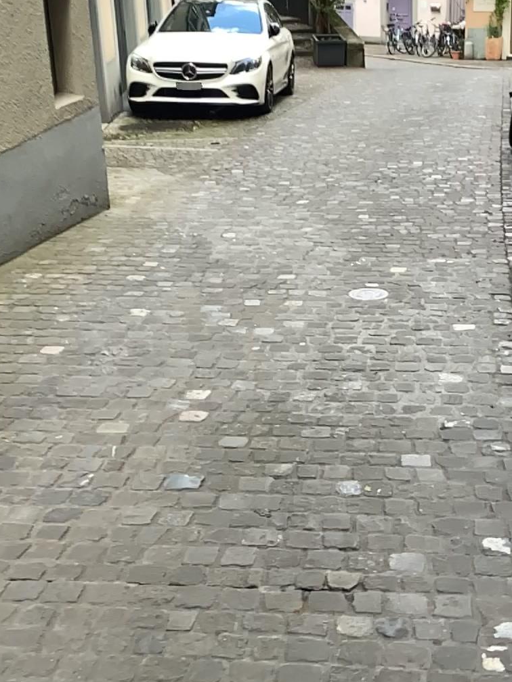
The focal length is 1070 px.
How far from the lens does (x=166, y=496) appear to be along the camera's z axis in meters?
3.24

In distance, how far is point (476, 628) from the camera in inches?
100.0

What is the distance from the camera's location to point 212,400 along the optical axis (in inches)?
154

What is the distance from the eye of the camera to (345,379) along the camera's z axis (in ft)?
13.3

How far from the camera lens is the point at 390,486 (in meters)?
3.24

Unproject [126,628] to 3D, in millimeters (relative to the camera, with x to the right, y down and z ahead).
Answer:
(-302, 673, 2599)

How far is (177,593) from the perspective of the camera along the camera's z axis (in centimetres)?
274

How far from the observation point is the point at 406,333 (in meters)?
4.53

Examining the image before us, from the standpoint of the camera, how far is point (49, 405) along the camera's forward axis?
3.92m

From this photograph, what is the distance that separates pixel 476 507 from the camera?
122 inches
